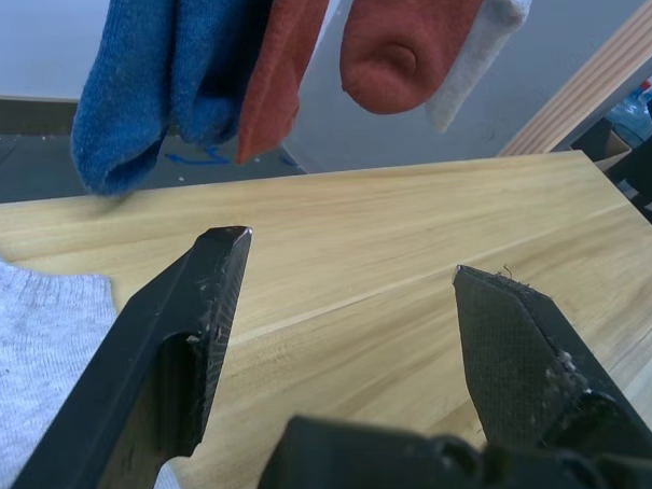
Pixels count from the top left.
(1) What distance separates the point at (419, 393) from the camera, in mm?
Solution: 235 mm.
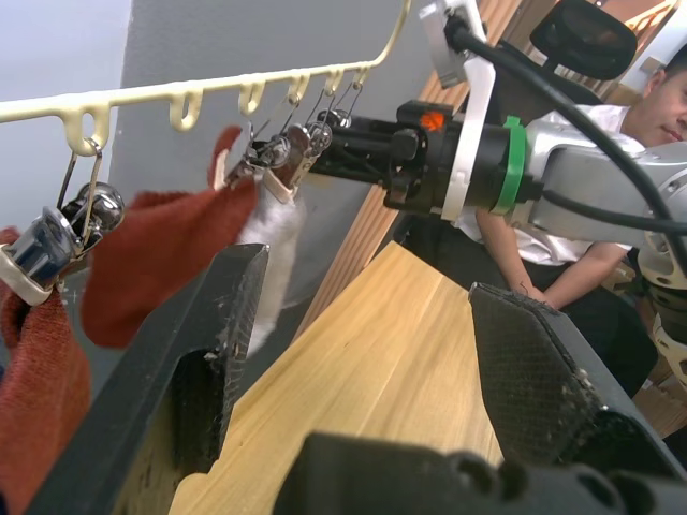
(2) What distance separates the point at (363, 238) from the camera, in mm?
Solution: 701 mm.
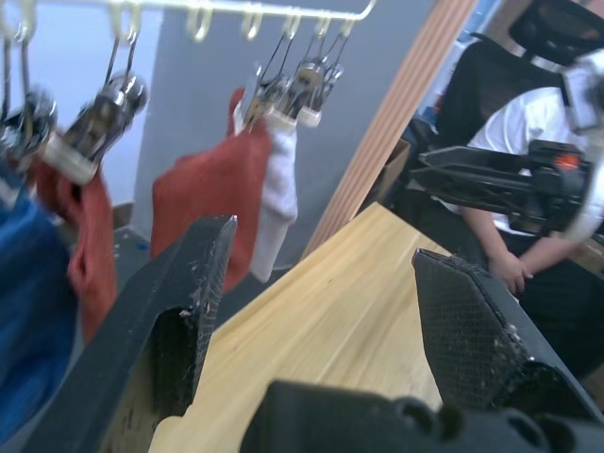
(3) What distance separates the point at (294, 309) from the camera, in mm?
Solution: 420 mm.
